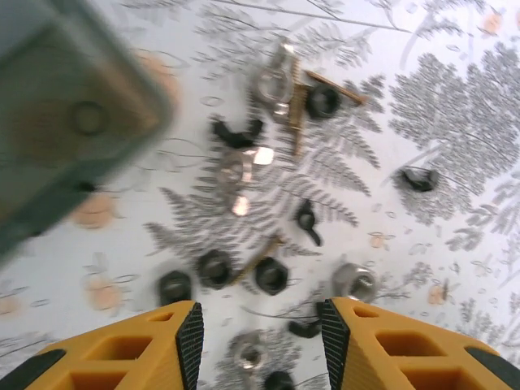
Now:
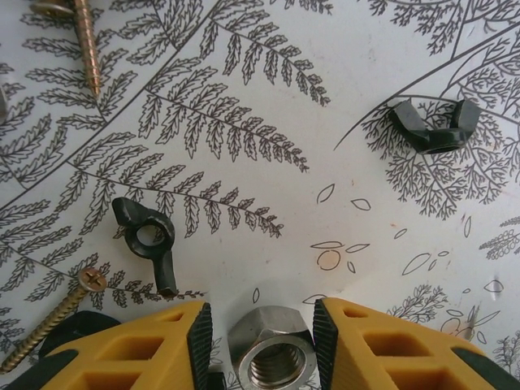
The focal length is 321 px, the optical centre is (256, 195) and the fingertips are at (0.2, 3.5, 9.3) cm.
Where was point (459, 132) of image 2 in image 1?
[432, 182]
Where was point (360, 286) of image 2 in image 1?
[390, 258]
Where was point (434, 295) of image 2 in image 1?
[425, 269]
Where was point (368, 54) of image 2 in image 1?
[394, 149]
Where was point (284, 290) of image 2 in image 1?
[357, 256]
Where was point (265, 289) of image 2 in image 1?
[348, 254]
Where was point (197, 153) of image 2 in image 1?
[328, 185]
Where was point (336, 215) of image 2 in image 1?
[380, 219]
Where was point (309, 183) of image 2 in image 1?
[370, 202]
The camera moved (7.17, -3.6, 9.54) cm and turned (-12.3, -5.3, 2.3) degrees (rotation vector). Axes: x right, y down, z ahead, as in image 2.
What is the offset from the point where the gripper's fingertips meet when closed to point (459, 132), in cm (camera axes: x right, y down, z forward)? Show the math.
Same point in image 1: (432, 182)
Lens distortion: small
Without the rotation = (432, 182) rotated by (12.3, 5.3, -2.3) degrees = (478, 100)
Shift in y = 100 - 132 = -32 px
Pixels from centre = 100 - 195 = -95 px
Depth = (focal length * move down - pixels from centre * move ahead) / shift = (321 * (-3.6) - (-95) * 9.54) / (-32) = (-1155.6 - (-906.3)) / (-32) = -249.3 / (-32) = 7.8 cm
Right of the camera = (x - centre x) * depth / focal length = (459 - 256) * 7.8 / 321 = 4.9 cm
Down from the camera = (y - centre y) * depth / focal length = (132 - 195) * 7.8 / 321 = -1.5 cm
Offset = (right, down, depth) - fingertips = (4.9, -1.5, 7.8) - (0.2, 3.5, 9.3) = (4.7, -5.0, -1.5) cm
Would closing now pinch that exact spot? no
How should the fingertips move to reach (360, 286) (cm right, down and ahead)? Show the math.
Same point in image 1: (390, 258)
Lens distortion: small
Without the rotation = (390, 258) rotated by (12.3, 5.3, -2.3) degrees = (425, 183)
Shift in y = 183 - 286 = -103 px
Pixels from centre = 183 - 195 = -12 px
Depth = (focal length * move down - pixels from centre * move ahead) / shift = (321 * (-3.6) - (-12) * 9.54) / (-103) = (-1155.6 - (-114.48)) / (-103) = -1041.12 / (-103) = 10.1 cm
Right of the camera = (x - centre x) * depth / focal length = (360 - 256) * 10.1 / 321 = 3.3 cm
Down from the camera = (y - centre y) * depth / focal length = (286 - 195) * 10.1 / 321 = 2.9 cm
Offset = (right, down, depth) - fingertips = (3.3, 2.9, 10.1) - (0.2, 3.5, 9.3) = (3.1, -0.6, 0.8) cm
Would closing now pinch that exact spot? maybe
